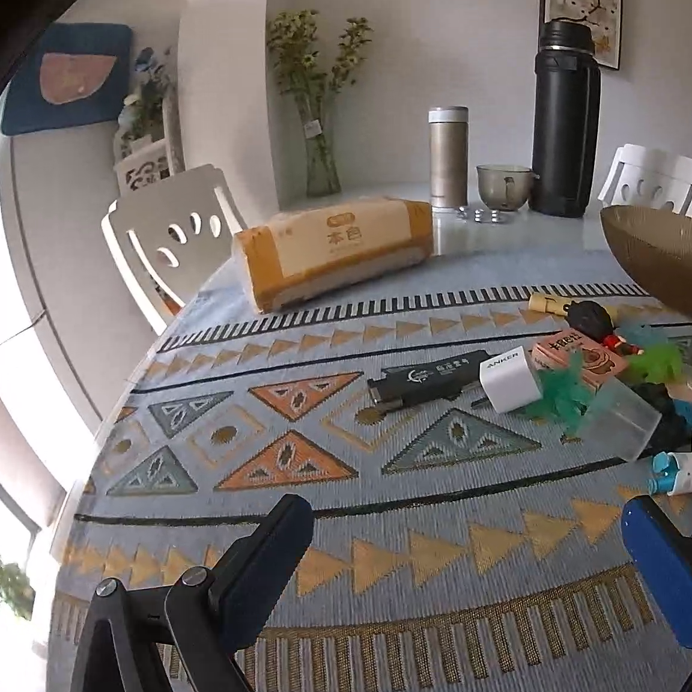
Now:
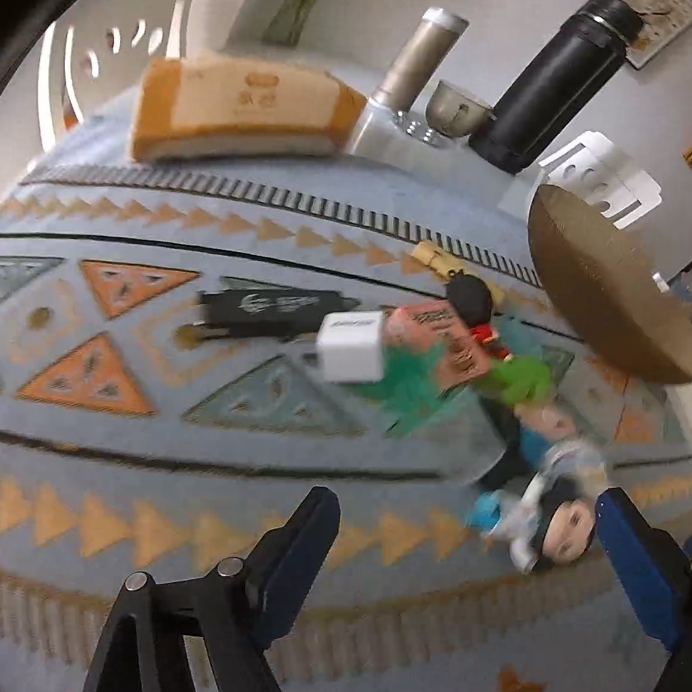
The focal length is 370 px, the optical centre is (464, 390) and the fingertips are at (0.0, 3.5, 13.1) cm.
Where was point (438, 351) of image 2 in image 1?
[579, 363]
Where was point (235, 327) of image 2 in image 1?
[407, 396]
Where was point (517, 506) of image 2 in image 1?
[688, 457]
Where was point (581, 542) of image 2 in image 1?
out of view
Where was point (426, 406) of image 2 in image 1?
[585, 407]
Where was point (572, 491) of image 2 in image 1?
out of view
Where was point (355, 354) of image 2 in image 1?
[513, 380]
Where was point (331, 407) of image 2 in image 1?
[508, 433]
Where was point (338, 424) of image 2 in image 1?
[518, 444]
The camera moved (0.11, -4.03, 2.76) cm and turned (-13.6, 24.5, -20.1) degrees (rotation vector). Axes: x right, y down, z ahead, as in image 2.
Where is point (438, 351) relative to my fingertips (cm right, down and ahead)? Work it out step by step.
Same point in image 1: (579, 363)
Lens distortion: small
Corrected for the turn = (579, 363) rotated by (13.6, -24.5, 20.1) degrees = (439, 289)
Disparity in y = 289 - 351 = -62 px
Pixels from centre = 289 - 390 = -101 px
Depth = (focal length × move down - pixels from centre × move ahead) / disparity = (370 × (-4.03) - (-101) × 2.76) / (-62) = (-1491.1 - (-278.76)) / (-62) = -1212.34 / (-62) = 19.6 cm
Right of the camera = (x - centre x) × depth / focal length = (438 - 464) × 19.6 / 370 = -1.4 cm
Down from the camera = (y - centre y) × depth / focal length = (351 - 390) × 19.6 / 370 = -2.1 cm
Offset = (right, down, depth) - fingertips = (-1.4, -2.1, 19.6) - (0.0, 3.5, 13.1) = (-1.4, -5.6, 6.5) cm
If I closed now, would that point be between the fingertips? no
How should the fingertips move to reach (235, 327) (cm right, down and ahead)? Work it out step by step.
Same point in image 1: (407, 396)
Lens distortion: too large to triangulate
Depth by eye ≈ 15.1 cm
Right of the camera ≈ -11.0 cm
Down from the camera ≈ -3.1 cm
Offset = (right, down, depth) - fingertips = (-11.0, -3.1, 15.1) - (0.0, 3.5, 13.1) = (-11.0, -6.6, 2.0) cm
If I closed now, would that point be between the fingertips? no
